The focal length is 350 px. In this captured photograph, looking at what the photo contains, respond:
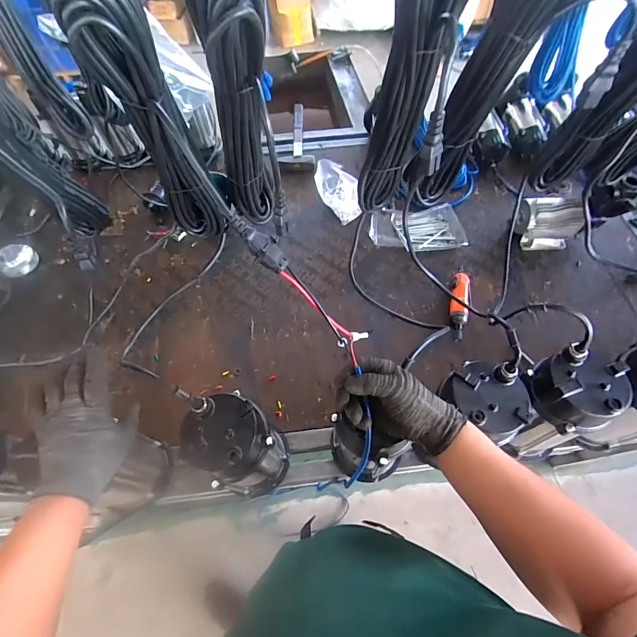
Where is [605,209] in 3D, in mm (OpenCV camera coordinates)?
(672, -255, 829)

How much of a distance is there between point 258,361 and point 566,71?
888 mm

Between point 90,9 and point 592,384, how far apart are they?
73.0cm

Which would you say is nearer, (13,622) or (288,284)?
(13,622)

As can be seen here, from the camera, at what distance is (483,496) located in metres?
0.413

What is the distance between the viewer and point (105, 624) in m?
1.348

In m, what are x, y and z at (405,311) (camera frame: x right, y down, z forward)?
(0.221, -0.018, 0.894)

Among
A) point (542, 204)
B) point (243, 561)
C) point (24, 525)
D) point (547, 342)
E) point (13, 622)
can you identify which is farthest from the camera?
point (243, 561)

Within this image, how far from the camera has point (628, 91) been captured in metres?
0.441

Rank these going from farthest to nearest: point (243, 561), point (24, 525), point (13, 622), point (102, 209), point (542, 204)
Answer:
point (243, 561)
point (542, 204)
point (102, 209)
point (24, 525)
point (13, 622)

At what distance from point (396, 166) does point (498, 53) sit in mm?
176

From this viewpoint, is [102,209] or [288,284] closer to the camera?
[102,209]

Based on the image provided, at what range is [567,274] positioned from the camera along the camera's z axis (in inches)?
36.34

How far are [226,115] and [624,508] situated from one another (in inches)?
84.45

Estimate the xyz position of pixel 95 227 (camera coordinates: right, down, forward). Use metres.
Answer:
(-0.365, -0.149, 0.578)

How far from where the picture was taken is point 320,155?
3.838ft

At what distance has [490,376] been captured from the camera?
534mm

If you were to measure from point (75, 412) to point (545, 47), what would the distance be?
1049 millimetres

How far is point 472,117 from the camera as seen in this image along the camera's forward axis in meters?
0.446

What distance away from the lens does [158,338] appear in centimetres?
85.5

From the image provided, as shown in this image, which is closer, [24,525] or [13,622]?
[13,622]

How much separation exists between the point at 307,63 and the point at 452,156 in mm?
1527

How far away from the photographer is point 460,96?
0.436 meters
